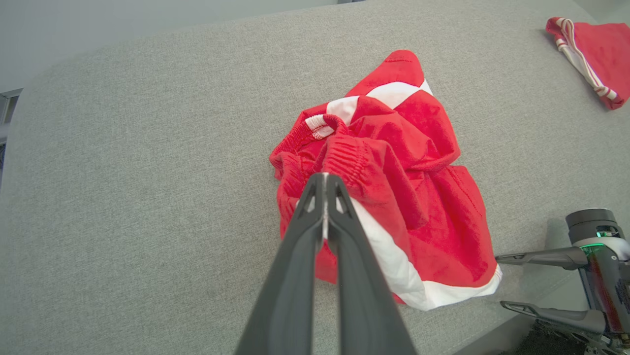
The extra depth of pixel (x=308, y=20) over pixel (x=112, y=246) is 4.7 inches.
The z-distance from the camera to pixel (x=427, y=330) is 9.1 inches.
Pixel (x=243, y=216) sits 9.3 inches from the camera.
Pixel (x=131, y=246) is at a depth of 8.6 inches.
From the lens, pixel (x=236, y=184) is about 9.6 inches away.
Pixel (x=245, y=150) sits 10.1 inches from the camera.
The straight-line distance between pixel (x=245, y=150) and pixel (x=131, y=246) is 5.6 inches.
